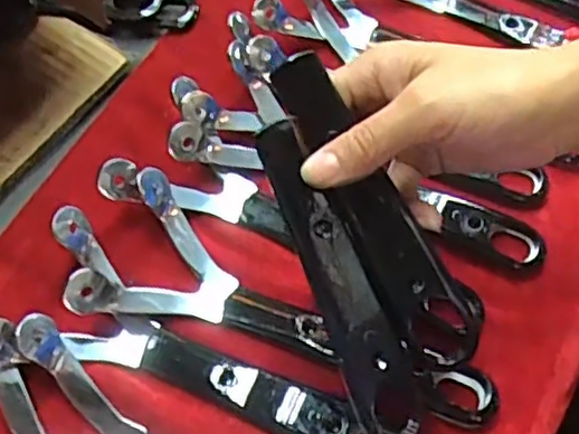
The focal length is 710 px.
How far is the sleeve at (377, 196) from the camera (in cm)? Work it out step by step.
Opposite edges: (276, 69), (469, 358)
Physical size ≈ 14.9 cm
Apparent size = √((469 - 276)² + (358 - 69)²) = 348 px
Distance = focal length · physical size / apparent size = 710 · 14.9 / 348 = 30.4 cm
